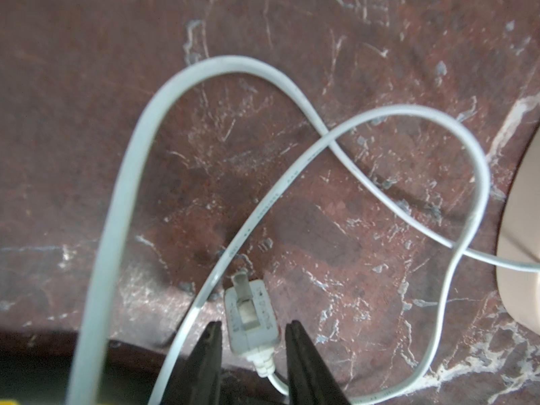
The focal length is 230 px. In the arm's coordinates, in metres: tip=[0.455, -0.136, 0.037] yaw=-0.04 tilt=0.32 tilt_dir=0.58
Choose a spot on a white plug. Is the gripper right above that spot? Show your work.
White plug: at (259, 332)
Going straight down, the gripper lands at: (253, 329)
Error right in the image: about 0.000 m
Error up in the image: about 0.010 m
Image right, in the arm's axes = (cos(yaw), sin(yaw)) = (cos(-0.04), sin(-0.04)) = (0.999, -0.040)
Image up, in the arm's axes = (-sin(yaw), cos(yaw)) = (0.040, 0.999)
Move = error right * image right + error up * image up = 0.000 * (0.999, -0.040) + 0.010 * (0.040, 0.999) = (0.000, 0.010) m
Goal = tip + move = (0.455, -0.136) + (0.000, 0.010) = (0.455, -0.126) m
Distance to move = sqrt(0.000^2 + 0.010^2) = 0.010 m
Lined up (within 0.02 m)? 0.010 < 0.02, so yes
